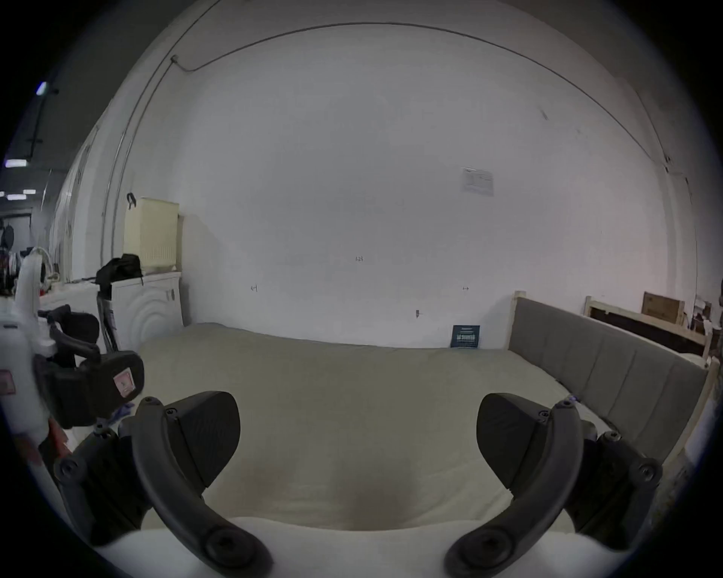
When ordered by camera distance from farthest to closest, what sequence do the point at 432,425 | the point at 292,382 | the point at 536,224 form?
the point at 536,224, the point at 292,382, the point at 432,425

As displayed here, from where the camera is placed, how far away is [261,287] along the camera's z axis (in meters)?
1.195

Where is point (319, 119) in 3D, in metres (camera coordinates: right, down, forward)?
(-0.262, -1.053, 1.032)

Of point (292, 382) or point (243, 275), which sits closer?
point (292, 382)

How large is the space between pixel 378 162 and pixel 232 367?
4.094 ft

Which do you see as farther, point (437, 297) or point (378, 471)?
point (437, 297)

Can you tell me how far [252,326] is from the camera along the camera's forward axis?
48.35 inches

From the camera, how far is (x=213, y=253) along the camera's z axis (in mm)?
1197

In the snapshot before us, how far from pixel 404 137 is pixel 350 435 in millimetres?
1408

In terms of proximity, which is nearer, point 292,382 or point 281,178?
point 292,382

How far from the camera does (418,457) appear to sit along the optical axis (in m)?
0.399

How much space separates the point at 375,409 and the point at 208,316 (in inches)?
51.99

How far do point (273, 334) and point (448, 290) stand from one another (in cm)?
105.9

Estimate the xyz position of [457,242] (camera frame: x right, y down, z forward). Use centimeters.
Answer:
(53.2, -26.2, 109.0)

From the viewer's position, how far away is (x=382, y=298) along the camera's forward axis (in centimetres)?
115.6

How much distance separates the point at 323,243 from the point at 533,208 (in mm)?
1342

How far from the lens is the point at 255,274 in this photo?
3.901ft

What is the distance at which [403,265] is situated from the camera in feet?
3.699

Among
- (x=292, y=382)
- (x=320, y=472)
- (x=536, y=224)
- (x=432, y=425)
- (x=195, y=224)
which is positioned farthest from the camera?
(x=195, y=224)

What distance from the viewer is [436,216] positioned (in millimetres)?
1081

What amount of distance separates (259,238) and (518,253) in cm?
156.2

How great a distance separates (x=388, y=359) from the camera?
37.70 inches

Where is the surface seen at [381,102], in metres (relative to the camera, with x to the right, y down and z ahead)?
(0.125, -1.163, 0.993)
